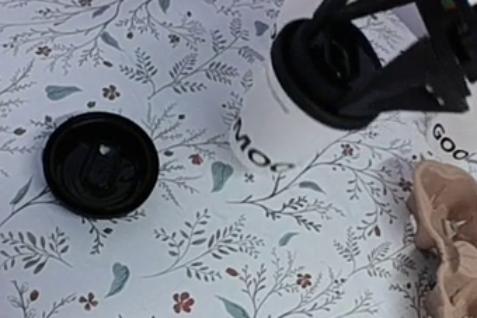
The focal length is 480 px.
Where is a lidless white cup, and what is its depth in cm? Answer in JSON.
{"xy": [456, 135], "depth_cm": 51.5}
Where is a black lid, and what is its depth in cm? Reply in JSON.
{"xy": [100, 159], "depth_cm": 36.7}
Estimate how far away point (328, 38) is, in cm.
31.3
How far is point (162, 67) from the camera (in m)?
0.457
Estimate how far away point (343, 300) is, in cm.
38.8
